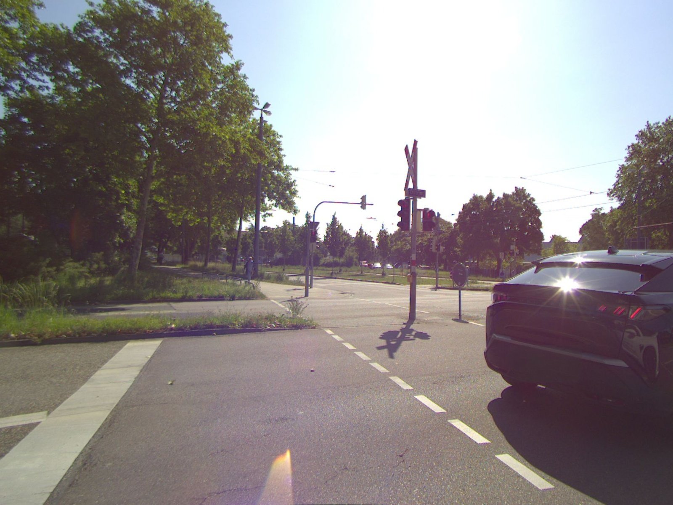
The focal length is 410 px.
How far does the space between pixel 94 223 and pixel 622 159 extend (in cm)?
5692

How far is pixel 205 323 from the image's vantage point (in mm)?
7812

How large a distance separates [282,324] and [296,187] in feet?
91.4

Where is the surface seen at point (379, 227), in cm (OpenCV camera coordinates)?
(563, -308, 5429)

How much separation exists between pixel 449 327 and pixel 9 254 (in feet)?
64.4

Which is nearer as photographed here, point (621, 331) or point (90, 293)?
point (621, 331)

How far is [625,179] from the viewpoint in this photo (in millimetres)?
46966

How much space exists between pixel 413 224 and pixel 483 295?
712 centimetres

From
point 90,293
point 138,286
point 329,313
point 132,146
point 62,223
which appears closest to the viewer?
point 329,313

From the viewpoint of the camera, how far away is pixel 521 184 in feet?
203

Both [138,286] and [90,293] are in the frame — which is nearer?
[90,293]

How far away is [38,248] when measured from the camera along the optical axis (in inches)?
826

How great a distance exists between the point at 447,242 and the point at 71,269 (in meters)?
68.3

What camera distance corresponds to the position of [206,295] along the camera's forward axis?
1582 cm

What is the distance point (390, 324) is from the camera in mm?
9097

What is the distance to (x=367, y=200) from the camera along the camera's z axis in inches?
1075

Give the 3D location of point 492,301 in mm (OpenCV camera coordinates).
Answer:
(1475, 443, 3894)

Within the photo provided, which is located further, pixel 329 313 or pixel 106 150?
pixel 106 150

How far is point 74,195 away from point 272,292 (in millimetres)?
12966

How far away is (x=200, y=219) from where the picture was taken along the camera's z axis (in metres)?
51.8

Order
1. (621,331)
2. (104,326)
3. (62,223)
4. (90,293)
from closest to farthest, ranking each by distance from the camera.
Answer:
(621,331)
(104,326)
(90,293)
(62,223)

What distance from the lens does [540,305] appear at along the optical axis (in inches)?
136

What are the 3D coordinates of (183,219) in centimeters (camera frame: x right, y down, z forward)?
(-1933, -405, 5254)
